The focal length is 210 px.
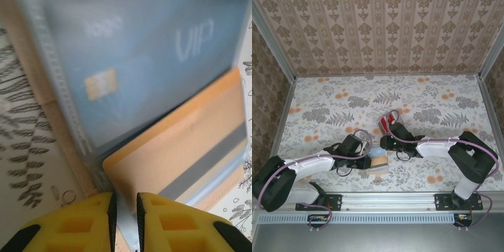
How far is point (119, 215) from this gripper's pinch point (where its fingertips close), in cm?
1.3

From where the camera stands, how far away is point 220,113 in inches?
4.61

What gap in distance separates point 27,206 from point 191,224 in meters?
0.06

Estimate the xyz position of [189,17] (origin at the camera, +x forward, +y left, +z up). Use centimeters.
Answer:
(10.4, -3.2, 5.5)

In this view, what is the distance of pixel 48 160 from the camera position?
85mm

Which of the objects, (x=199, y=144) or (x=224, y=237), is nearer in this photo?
(x=224, y=237)

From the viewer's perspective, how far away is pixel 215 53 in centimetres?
12.0

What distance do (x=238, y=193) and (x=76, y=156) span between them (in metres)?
0.13

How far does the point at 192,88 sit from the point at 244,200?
0.11 metres

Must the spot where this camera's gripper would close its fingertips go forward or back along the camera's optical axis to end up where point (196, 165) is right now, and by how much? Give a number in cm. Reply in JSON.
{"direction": "forward", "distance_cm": 2.2}

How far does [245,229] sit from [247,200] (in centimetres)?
2.5

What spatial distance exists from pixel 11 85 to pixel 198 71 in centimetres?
9.3

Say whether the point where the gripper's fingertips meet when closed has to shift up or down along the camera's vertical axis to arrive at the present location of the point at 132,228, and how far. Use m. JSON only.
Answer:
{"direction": "down", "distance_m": 0.020}

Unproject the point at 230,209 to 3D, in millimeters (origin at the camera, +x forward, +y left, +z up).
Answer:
(152, -78, -62)

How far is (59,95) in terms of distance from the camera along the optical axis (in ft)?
0.27

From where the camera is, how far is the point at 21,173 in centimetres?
8.0

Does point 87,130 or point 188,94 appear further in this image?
point 188,94

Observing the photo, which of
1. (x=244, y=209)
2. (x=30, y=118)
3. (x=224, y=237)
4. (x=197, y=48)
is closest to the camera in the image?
(x=224, y=237)

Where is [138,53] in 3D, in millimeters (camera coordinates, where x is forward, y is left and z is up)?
(93, -6, 33)

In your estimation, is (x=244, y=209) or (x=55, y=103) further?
(x=244, y=209)

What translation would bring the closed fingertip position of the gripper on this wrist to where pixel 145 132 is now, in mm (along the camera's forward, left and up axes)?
(3, -9, 32)

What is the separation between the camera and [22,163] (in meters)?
0.08

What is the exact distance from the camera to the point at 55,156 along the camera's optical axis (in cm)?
8.6

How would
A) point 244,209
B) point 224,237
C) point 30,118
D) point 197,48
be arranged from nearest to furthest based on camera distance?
point 224,237 < point 30,118 < point 197,48 < point 244,209

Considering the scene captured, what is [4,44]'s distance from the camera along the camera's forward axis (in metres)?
0.07

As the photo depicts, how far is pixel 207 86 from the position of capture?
11.9 centimetres

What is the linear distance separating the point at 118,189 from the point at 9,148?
0.05 meters
